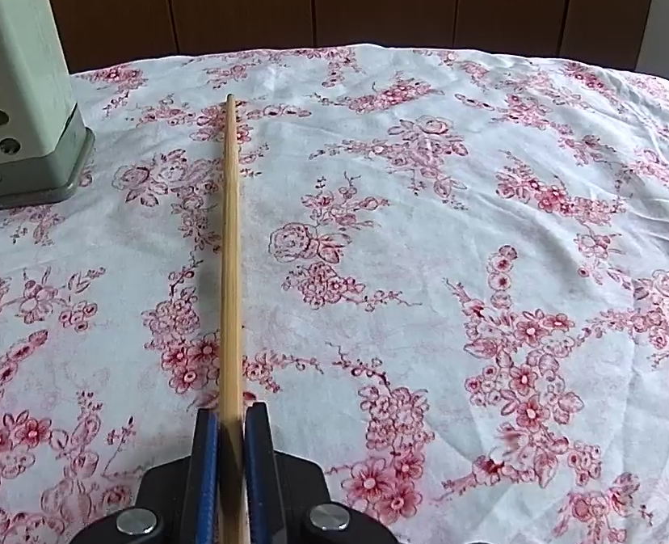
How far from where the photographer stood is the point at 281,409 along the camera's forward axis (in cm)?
13.3

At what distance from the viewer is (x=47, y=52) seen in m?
0.166

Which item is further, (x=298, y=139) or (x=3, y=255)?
(x=298, y=139)

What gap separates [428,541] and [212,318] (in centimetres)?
9.2

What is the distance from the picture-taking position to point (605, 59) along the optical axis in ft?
4.665

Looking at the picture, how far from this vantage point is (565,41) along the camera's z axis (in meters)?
1.366

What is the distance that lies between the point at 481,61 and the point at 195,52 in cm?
114.3

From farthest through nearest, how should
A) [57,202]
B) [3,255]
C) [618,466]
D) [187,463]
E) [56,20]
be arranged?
[56,20], [57,202], [3,255], [618,466], [187,463]

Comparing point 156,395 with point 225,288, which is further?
point 225,288

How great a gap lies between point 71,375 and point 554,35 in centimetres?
164.8

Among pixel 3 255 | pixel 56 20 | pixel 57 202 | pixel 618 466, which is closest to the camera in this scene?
pixel 618 466

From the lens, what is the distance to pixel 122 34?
3.785 ft

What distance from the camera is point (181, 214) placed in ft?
0.610

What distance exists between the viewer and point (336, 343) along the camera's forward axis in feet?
0.489

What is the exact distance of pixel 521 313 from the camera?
0.163 meters

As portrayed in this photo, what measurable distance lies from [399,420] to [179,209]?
11.6 centimetres

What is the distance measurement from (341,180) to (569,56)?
1586mm

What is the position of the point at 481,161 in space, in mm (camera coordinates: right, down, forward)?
(70, -52, 225)

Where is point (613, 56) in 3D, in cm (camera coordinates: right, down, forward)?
(100.2, -73.4, 141.4)

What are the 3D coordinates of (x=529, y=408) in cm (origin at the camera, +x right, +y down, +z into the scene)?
(5.9, 3.9, 13.7)

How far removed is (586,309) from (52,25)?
0.240m

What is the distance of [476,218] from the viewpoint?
195mm

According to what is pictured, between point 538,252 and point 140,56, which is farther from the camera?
point 140,56
